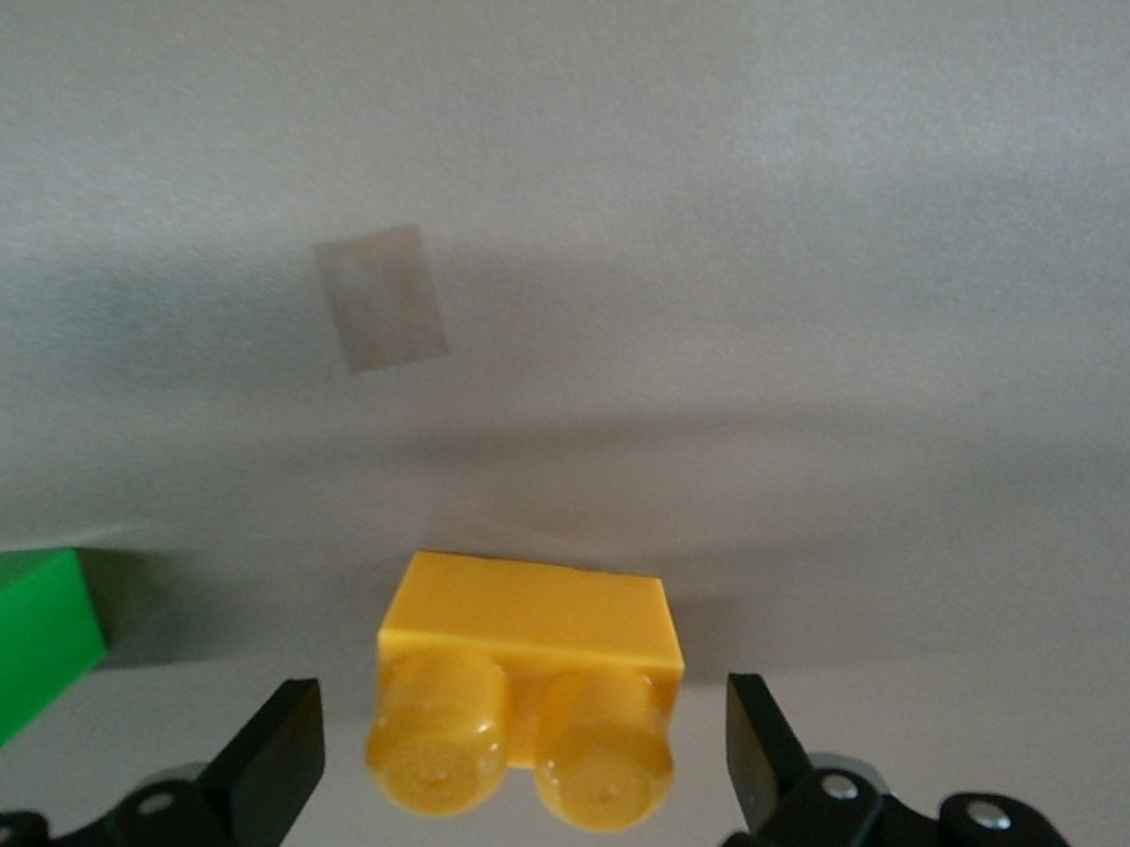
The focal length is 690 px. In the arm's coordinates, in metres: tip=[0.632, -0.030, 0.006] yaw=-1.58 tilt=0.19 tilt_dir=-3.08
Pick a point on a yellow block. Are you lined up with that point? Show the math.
Yellow block: at (542, 669)
Going straight down, the gripper lands at: (527, 689)
Error right in the picture ~ 0.005 m
Error up in the picture ~ 0.017 m
Picture right, in the arm's axes = (cos(yaw), sin(yaw)) = (cos(-1.58), sin(-1.58)) = (-0.009, -1.000)
Picture up, in the arm's axes = (-sin(yaw), cos(yaw)) = (1.000, -0.009)
Move = error right * picture right + error up * picture up = 0.005 * (-0.009, -1.000) + 0.017 * (1.000, -0.009) = (0.017, -0.005) m
New position = tip + move = (0.632, -0.030) + (0.017, -0.005) = (0.649, -0.035) m
Distance to move = sqrt(0.017**2 + (-0.005)**2) = 0.018 m
Lined up (within 0.02 m)? 0.018 < 0.02, so yes
